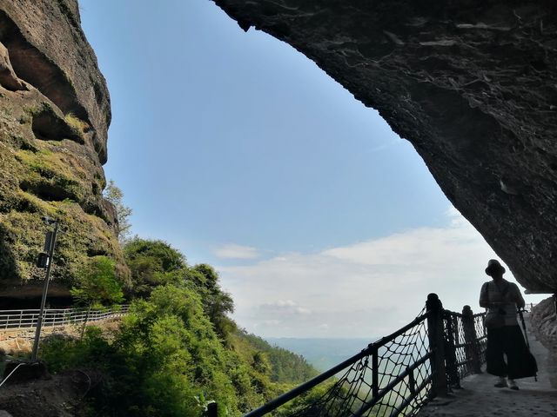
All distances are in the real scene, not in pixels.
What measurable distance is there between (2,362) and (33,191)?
395 inches

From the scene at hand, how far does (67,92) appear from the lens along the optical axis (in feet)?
81.3

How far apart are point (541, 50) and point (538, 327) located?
41.6 feet

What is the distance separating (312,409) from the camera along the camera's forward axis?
8.20ft

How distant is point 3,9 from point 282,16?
913 inches

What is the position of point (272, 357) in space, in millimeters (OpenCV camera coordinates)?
(-1298, 34235, 77188)

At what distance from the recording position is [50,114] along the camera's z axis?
21.8 meters

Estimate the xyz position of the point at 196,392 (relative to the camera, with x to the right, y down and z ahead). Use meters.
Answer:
(-4.02, 9.00, 16.45)

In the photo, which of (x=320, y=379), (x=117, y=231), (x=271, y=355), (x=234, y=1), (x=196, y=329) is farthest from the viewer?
(x=271, y=355)

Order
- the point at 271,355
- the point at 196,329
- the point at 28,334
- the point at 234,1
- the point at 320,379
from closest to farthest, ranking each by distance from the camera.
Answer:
the point at 320,379
the point at 234,1
the point at 28,334
the point at 196,329
the point at 271,355

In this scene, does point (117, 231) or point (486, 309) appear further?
point (117, 231)

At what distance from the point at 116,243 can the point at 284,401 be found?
958 inches

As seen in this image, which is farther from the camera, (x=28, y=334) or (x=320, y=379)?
(x=28, y=334)

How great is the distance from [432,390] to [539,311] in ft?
41.1

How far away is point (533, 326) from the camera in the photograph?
559 inches

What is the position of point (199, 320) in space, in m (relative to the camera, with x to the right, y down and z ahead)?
(-5.86, 8.32, 25.05)

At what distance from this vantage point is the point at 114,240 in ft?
77.5

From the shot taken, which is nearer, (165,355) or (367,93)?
(367,93)

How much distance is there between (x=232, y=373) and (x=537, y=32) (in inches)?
1118

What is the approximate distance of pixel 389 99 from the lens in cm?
711

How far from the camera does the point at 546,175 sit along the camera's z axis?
210 inches

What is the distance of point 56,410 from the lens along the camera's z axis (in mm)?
8719

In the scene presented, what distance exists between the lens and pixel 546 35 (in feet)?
11.6
